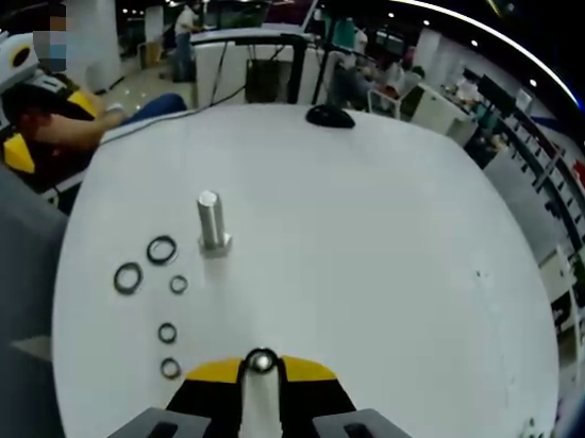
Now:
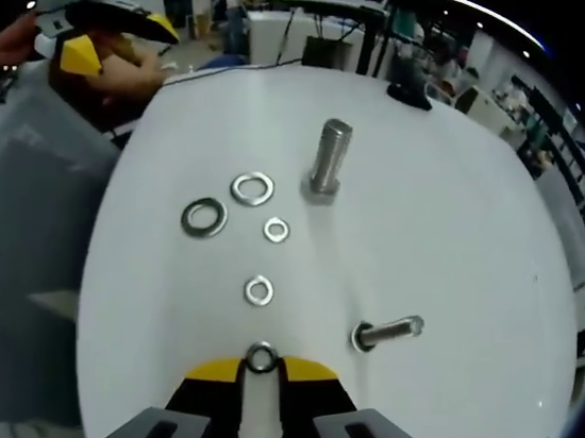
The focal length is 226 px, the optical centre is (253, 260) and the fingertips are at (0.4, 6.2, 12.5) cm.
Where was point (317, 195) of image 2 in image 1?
[211, 250]
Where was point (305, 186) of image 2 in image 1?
[201, 244]
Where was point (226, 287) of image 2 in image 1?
[147, 331]
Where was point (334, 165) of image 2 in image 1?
[218, 226]
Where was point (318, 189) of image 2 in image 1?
[211, 245]
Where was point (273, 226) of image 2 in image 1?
[177, 281]
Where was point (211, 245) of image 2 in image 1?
[135, 300]
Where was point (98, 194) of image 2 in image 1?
[55, 257]
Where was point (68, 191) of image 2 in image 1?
[32, 256]
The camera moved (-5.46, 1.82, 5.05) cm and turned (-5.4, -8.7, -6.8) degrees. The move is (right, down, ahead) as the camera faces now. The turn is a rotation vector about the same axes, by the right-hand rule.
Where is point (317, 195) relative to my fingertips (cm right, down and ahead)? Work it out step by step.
Match in image 1: (211, 250)
Lens distortion: small
Without the rotation = (211, 250) rotated by (5.4, 8.7, 6.8) degrees = (248, 226)
Parallax in x = 248 - 317 = -69 px
Pixels from centre = 248 - 253 = -5 px
Depth = (focal length * move right - pixels from centre * move ahead) / parallax = (226 * (-5.46) - (-5) * 5.05) / (-69) = (-1233.96 - (-25.25)) / (-69) = -1208.71 / (-69) = 17.5 cm
Right of the camera: about 5.2 cm
Down from the camera: about -5.3 cm
Offset = (right, down, depth) - fingertips = (5.2, -5.3, 17.5) - (0.4, 6.2, 12.5) = (4.8, -11.5, 5.0) cm
If I closed now, would that point be between the fingertips? no
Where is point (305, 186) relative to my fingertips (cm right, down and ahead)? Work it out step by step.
Match in image 1: (201, 244)
Lens distortion: small
Without the rotation = (201, 244) rotated by (5.4, 8.7, 6.8) degrees = (239, 219)
Parallax in x = 239 - 305 = -66 px
Pixels from centre = 239 - 253 = -14 px
Depth = (focal length * move right - pixels from centre * move ahead) / parallax = (226 * (-5.46) - (-14) * 5.05) / (-66) = (-1233.96 - (-70.7)) / (-66) = -1163.26 / (-66) = 17.6 cm
Right of the camera: about 4.3 cm
Down from the camera: about -6.1 cm
Offset = (right, down, depth) - fingertips = (4.3, -6.1, 17.6) - (0.4, 6.2, 12.5) = (3.9, -12.3, 5.1) cm
If I closed now, would that point be between the fingertips? no
